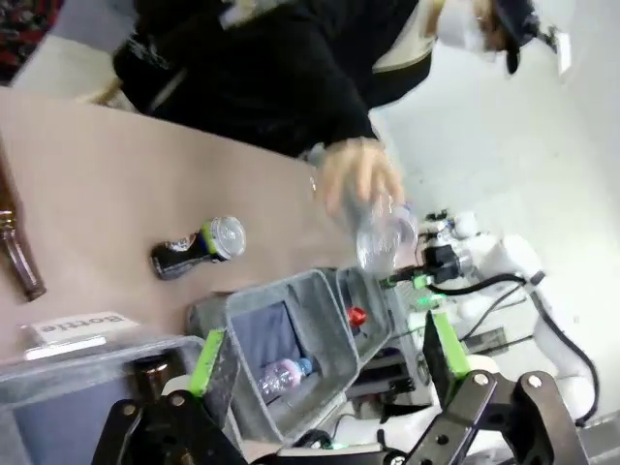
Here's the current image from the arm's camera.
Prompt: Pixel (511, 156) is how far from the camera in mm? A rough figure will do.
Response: about 2905 millimeters

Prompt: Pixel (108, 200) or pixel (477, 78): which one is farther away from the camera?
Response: pixel (477, 78)

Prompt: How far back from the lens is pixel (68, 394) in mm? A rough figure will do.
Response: about 284 millimeters

